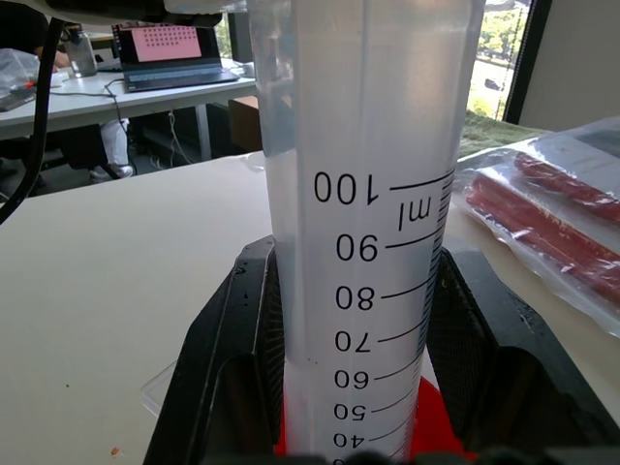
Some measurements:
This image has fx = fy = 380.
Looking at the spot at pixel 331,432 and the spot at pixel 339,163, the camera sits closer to the spot at pixel 339,163.
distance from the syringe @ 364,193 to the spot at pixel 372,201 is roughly 0.2 centimetres
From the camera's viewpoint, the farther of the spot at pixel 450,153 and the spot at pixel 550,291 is the spot at pixel 550,291.
